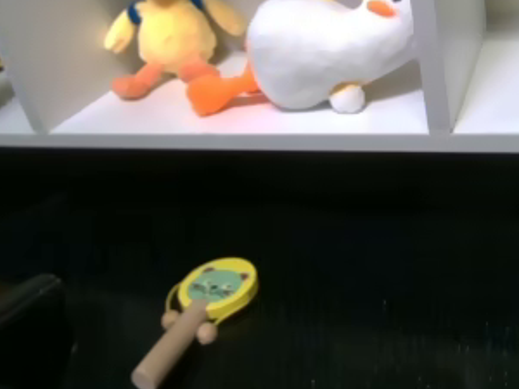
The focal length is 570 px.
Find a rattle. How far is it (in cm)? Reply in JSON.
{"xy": [218, 286], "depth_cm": 35.0}
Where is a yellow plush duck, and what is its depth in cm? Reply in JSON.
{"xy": [177, 37], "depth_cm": 47.1}
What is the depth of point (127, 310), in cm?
36.8
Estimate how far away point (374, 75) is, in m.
0.35
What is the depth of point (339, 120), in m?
0.36
